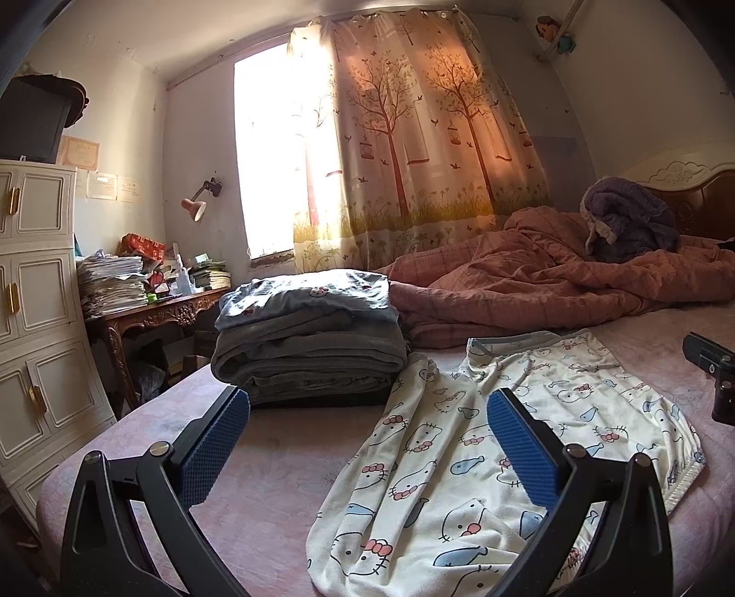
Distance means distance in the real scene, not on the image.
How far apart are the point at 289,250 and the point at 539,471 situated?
153.8 centimetres

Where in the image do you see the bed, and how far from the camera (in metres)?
(276, 459), 0.274 metres

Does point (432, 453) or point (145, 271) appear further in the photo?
point (145, 271)

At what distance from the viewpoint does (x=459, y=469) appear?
0.718 feet

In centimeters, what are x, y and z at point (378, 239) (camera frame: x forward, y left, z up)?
(140.9, -6.1, 34.0)

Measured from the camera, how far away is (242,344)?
1.313 ft

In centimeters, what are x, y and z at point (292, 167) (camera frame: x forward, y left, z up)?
(135.7, 39.8, 75.0)

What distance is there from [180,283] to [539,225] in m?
1.558

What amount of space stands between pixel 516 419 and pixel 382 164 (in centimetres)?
153.8

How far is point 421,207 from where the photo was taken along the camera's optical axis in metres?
1.358

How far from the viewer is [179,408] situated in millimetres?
436

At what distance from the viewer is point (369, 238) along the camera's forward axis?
139.5cm

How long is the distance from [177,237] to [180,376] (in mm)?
923

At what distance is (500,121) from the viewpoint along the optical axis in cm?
124.3

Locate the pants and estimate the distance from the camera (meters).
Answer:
(460, 459), 0.231 meters

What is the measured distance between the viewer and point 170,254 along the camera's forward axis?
4.952 ft

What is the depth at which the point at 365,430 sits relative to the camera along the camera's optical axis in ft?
1.067

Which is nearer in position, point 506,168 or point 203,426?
point 203,426

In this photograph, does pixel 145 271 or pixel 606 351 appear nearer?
pixel 606 351
